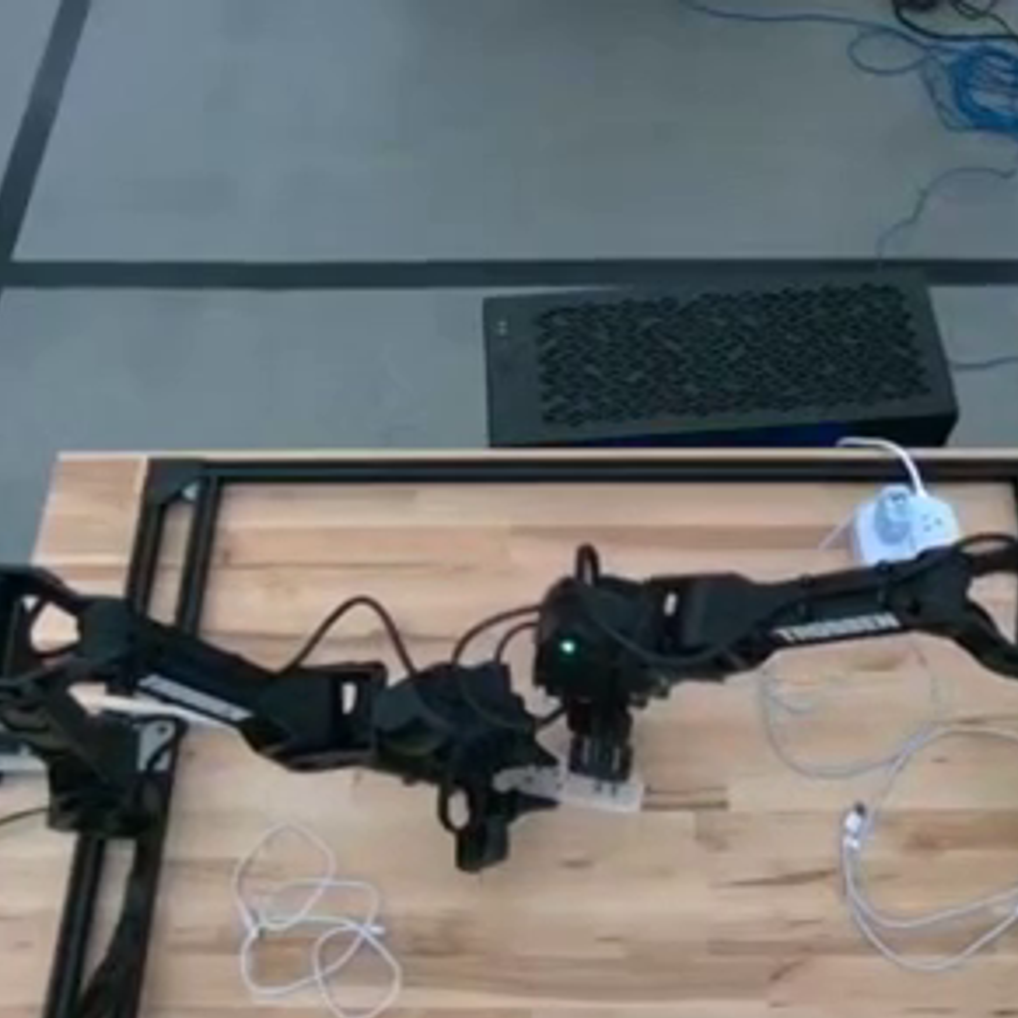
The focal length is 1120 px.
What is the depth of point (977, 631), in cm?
72.5
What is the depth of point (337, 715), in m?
0.87
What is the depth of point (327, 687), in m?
0.86
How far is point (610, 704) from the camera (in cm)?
98.5
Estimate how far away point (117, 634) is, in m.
0.71
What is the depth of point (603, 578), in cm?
101.4
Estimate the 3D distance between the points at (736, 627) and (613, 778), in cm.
22.1
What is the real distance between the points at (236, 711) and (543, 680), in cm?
25.8
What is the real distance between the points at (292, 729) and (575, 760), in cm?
24.7
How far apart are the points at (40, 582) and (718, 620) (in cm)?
46.2
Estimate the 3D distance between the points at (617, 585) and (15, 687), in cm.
50.6
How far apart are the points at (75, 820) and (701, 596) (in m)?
0.56
